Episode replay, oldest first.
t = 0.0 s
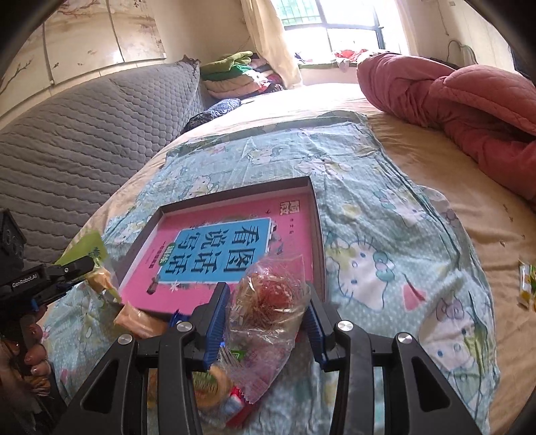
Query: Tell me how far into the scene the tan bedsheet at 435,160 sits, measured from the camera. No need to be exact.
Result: Approx. 12 inches
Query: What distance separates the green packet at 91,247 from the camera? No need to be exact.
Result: Approx. 7 inches
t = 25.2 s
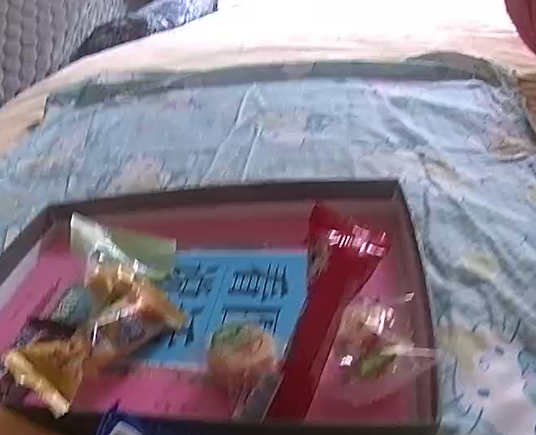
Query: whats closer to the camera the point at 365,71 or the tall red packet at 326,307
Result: The tall red packet at 326,307
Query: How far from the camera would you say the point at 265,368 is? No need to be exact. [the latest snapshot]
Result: Approx. 9 inches
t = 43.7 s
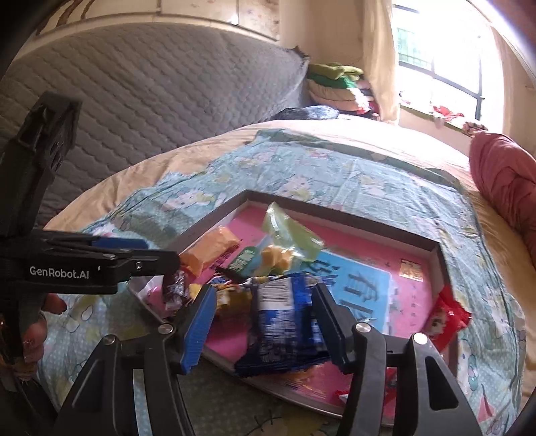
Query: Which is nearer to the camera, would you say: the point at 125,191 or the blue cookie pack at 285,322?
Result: The blue cookie pack at 285,322
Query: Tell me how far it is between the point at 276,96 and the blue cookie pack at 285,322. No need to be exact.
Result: Approx. 51 inches
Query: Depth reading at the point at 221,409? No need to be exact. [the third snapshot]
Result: Approx. 4 inches
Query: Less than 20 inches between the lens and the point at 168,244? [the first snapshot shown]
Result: Yep
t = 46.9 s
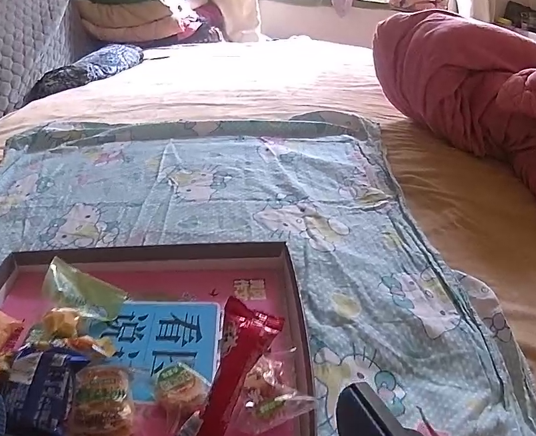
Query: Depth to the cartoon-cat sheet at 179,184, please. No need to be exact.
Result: Approx. 23 inches
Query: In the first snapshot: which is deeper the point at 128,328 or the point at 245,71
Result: The point at 245,71
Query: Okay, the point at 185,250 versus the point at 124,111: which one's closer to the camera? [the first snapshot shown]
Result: The point at 185,250
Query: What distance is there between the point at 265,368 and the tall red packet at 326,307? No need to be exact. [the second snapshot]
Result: Approx. 2 inches
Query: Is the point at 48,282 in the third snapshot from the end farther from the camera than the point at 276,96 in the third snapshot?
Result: Nope
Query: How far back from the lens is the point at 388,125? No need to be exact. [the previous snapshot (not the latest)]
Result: Approx. 45 inches
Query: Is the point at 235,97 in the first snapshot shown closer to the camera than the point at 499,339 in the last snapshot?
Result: Nope
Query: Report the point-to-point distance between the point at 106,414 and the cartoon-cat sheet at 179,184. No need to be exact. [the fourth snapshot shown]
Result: Approx. 15 inches
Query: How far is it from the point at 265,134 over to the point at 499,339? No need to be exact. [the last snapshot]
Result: Approx. 21 inches
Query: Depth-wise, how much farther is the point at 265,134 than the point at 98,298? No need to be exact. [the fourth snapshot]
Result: Approx. 15 inches
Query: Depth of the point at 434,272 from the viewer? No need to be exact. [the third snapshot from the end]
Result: Approx. 13 inches
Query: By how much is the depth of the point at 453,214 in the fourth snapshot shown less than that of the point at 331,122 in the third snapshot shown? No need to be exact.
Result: 19 inches
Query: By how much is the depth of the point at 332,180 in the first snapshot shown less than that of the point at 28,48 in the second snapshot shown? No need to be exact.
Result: 29 inches
